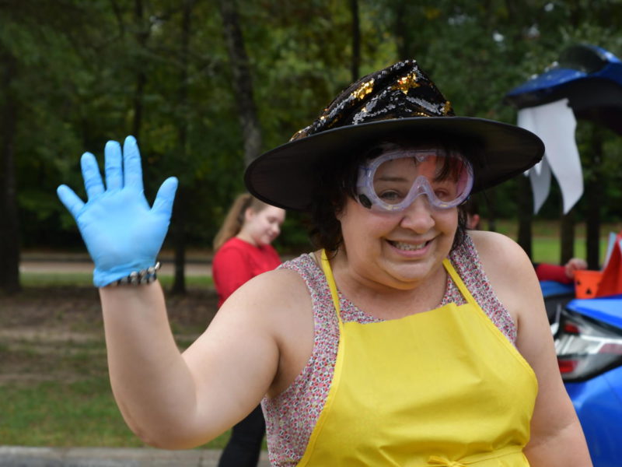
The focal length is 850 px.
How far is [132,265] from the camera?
134cm

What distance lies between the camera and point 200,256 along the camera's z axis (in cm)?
3192

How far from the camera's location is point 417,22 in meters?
14.8

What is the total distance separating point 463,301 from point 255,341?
52 cm

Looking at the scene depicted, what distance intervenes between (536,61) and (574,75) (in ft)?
25.9

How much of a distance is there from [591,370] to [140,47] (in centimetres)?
1094

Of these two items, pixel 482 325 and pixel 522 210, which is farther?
pixel 522 210

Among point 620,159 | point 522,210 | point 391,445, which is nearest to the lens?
point 391,445

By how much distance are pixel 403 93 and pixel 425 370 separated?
1.88 feet

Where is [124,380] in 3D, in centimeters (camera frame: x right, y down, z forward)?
(-30, 24, 139)

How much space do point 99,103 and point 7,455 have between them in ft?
46.3

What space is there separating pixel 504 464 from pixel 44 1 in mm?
7958

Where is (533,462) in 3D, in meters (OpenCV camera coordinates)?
(0.53, 0.54, 2.01)

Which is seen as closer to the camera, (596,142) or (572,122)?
(572,122)

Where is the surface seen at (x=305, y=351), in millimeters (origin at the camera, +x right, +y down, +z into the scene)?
(-11, 233, 1681)

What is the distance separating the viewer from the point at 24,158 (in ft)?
80.9

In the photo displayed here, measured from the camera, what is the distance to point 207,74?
14.5 meters

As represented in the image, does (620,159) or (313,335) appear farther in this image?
(620,159)

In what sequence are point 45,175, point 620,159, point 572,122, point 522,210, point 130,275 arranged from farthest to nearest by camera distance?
point 45,175 → point 522,210 → point 620,159 → point 572,122 → point 130,275

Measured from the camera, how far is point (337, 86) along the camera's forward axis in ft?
50.7

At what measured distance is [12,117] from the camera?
1633cm

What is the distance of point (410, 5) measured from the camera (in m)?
14.2

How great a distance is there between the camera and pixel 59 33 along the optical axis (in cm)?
900
